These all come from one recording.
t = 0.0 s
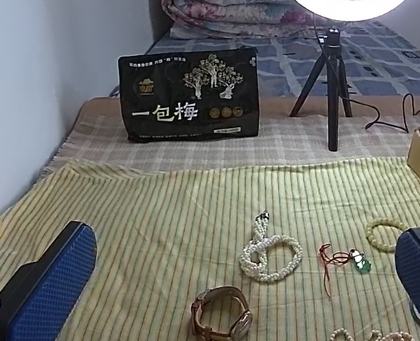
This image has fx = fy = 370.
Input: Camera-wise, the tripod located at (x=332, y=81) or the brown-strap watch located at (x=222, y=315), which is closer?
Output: the brown-strap watch
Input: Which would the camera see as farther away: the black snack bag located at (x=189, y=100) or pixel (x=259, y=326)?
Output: the black snack bag located at (x=189, y=100)
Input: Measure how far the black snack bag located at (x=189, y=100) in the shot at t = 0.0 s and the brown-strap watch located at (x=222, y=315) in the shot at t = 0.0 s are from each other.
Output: approx. 37.6 cm
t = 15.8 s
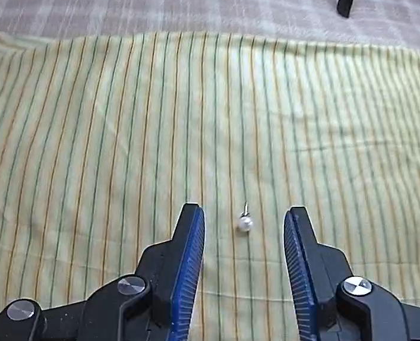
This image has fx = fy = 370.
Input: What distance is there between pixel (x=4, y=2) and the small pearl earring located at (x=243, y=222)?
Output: approx. 27.5 cm
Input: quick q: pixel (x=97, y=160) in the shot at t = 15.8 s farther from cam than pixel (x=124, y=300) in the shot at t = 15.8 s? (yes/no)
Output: yes
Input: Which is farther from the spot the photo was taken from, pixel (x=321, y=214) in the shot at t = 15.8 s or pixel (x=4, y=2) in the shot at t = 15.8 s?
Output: pixel (x=4, y=2) in the shot at t = 15.8 s
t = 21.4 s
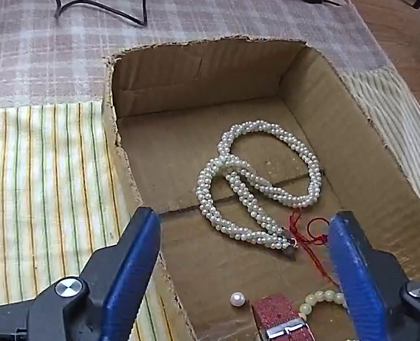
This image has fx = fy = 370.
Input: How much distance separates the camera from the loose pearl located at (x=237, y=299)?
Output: approx. 21.8 cm
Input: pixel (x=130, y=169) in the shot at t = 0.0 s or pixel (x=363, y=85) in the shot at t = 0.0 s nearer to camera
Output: pixel (x=130, y=169) in the shot at t = 0.0 s
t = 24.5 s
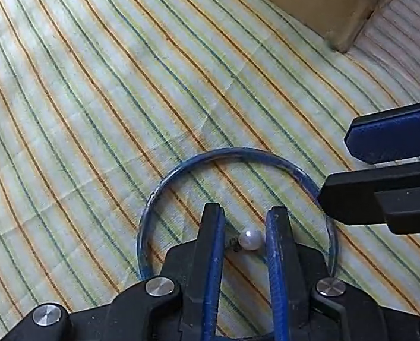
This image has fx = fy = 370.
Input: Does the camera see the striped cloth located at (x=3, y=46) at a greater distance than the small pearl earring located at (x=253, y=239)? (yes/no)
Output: yes
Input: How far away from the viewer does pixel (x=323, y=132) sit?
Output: approx. 13.6 cm
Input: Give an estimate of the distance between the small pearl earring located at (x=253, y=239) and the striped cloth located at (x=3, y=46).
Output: approx. 13.9 cm
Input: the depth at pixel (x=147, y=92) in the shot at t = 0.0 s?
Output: approx. 60.3 cm
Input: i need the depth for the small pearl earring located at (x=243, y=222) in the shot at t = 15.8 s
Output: approx. 21.4 cm
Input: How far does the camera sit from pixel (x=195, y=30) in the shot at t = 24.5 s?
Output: approx. 14.6 cm
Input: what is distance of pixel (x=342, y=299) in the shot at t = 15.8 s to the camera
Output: approx. 7.6 cm
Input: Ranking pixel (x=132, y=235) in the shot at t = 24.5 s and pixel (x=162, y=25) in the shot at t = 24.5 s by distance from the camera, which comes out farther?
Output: pixel (x=162, y=25) in the shot at t = 24.5 s
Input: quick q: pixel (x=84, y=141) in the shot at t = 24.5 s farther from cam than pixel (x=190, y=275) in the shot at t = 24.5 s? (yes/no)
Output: yes
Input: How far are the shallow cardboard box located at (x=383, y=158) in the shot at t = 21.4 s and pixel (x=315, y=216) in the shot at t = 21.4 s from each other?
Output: approx. 6.6 cm
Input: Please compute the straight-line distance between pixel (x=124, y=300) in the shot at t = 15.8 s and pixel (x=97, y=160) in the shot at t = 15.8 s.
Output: approx. 15.2 cm
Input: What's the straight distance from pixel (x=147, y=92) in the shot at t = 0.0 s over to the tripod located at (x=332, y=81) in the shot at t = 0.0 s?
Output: approx. 31.6 cm
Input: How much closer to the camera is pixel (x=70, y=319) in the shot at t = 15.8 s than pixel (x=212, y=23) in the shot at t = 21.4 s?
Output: 27.5 cm
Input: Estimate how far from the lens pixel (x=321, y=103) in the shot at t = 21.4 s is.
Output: approx. 28.1 cm
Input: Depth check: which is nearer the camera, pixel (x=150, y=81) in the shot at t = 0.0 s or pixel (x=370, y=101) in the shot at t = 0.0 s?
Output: pixel (x=150, y=81) in the shot at t = 0.0 s
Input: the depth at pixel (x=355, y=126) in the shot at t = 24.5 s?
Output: approx. 11.9 cm
